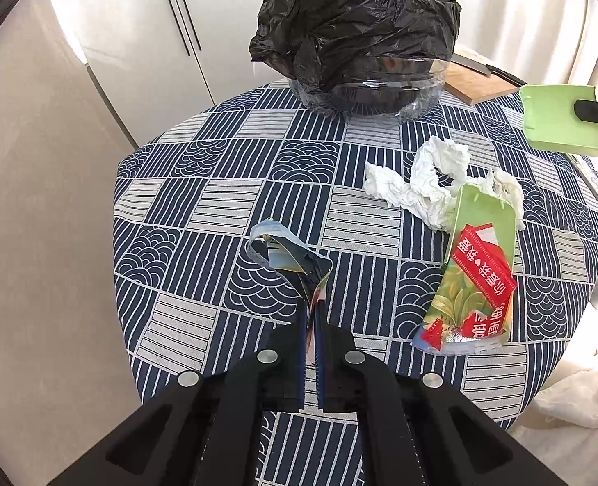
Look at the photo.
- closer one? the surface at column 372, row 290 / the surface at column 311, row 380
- The surface at column 311, row 380.
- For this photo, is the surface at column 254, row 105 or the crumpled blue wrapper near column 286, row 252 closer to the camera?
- The crumpled blue wrapper near column 286, row 252.
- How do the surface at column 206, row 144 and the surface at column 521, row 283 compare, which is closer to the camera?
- The surface at column 521, row 283.
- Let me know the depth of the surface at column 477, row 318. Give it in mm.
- ~166 mm.
